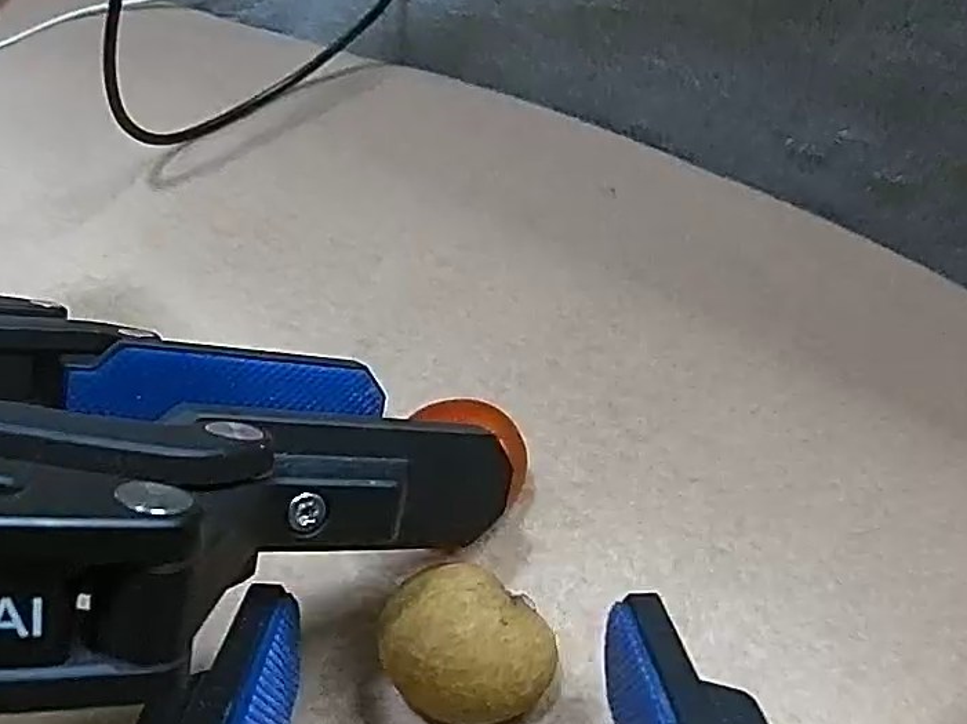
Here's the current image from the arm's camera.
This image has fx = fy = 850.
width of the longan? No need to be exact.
My estimate is 28 millimeters.
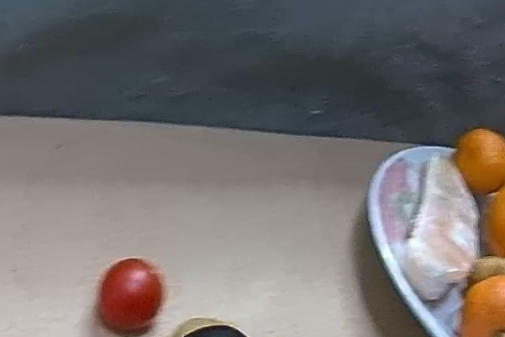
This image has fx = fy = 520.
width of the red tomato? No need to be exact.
My estimate is 23 millimeters.
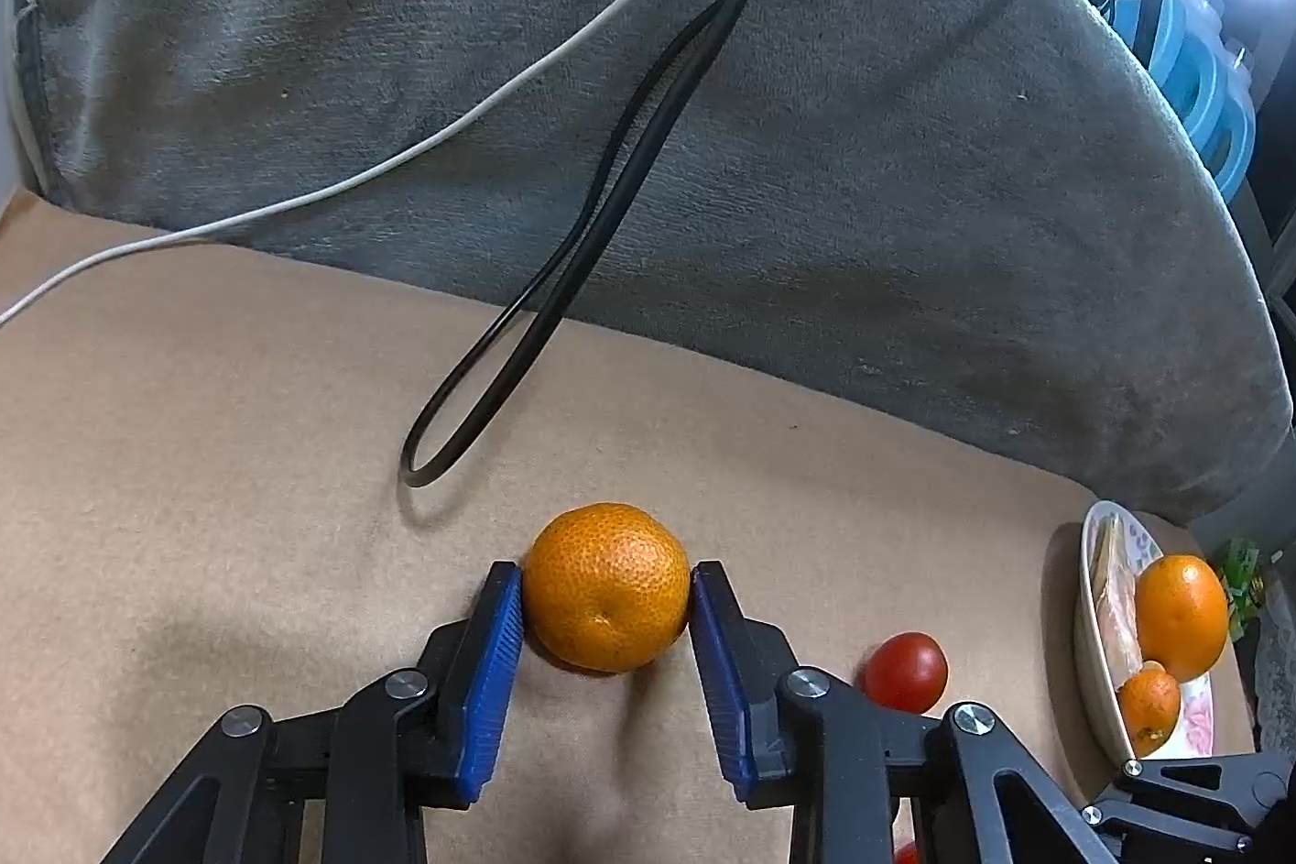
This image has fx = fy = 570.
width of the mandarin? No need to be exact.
My estimate is 34 millimeters.
